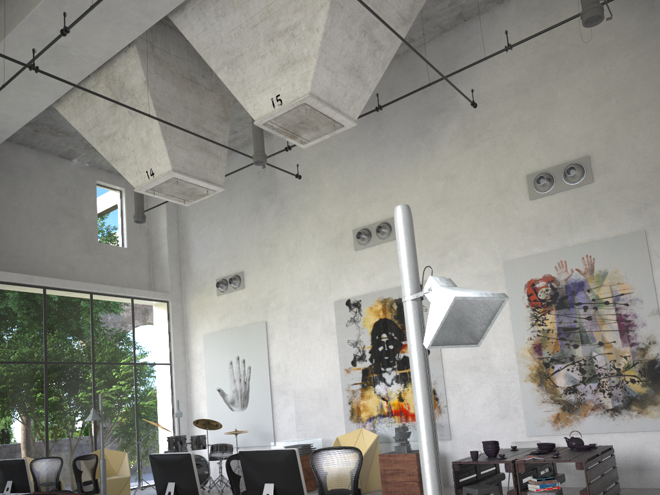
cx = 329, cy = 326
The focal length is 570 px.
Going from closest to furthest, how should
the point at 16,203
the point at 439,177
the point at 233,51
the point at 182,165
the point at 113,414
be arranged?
the point at 233,51
the point at 182,165
the point at 439,177
the point at 16,203
the point at 113,414

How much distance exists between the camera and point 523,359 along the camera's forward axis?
31.6 feet

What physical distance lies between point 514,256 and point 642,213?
80.5 inches

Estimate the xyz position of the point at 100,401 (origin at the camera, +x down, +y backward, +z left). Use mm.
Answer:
(1216, -9105, 3685)

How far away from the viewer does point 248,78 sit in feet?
27.7

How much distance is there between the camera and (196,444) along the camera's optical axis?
12.5 m

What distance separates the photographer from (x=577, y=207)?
928 cm

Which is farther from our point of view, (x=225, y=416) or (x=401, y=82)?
(x=225, y=416)

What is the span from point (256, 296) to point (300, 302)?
6.33 feet

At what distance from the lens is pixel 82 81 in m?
10.4

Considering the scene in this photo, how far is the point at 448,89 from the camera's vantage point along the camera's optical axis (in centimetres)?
1084

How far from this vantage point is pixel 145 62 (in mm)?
9544

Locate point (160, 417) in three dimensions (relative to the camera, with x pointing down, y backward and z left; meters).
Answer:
(5.59, -34.52, 10.36)

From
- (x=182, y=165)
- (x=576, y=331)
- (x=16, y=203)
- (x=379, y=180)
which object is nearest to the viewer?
(x=576, y=331)

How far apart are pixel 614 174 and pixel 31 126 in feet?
40.1

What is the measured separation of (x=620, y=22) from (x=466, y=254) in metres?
4.35

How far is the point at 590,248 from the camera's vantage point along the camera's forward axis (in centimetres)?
911

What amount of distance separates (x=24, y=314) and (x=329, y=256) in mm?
23754

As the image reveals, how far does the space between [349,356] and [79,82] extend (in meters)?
7.24

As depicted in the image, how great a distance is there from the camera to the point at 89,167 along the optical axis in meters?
15.2

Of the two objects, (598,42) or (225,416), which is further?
(225,416)

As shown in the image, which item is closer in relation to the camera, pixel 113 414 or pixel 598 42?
pixel 598 42

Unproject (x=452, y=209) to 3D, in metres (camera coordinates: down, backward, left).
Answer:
(-2.19, -10.64, -2.31)
